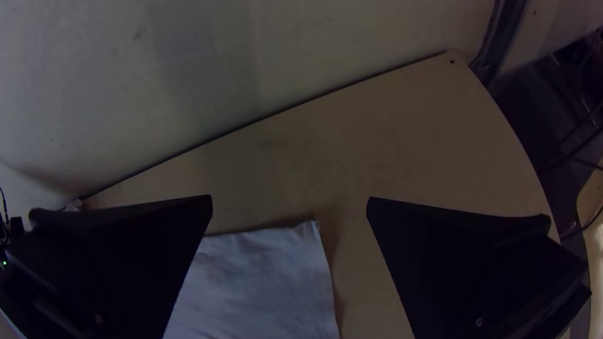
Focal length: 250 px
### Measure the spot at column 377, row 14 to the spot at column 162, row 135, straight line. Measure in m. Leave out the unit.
0.330

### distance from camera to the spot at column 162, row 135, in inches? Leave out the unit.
12.4

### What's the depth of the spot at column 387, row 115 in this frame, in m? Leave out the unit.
0.289

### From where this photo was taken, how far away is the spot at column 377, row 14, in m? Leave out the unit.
0.234

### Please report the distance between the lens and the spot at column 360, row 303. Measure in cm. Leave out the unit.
22.5

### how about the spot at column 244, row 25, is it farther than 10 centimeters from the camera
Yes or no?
yes

